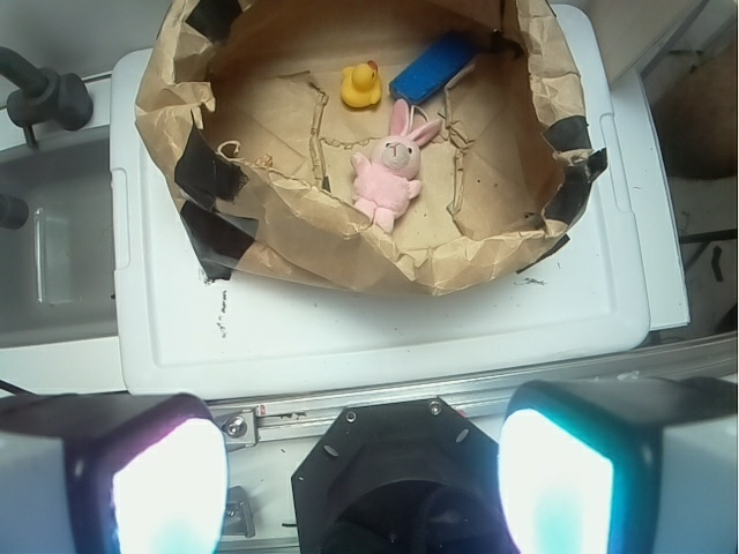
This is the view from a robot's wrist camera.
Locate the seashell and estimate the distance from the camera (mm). I can't answer that: there isn't a seashell in the photo.
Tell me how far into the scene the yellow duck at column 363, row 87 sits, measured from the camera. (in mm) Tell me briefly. 286 millimetres, roughly.
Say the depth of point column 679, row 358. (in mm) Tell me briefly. It's about 284 millimetres away.
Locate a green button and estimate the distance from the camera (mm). This image doesn't seem to have a green button in it.
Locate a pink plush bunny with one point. column 394, row 171
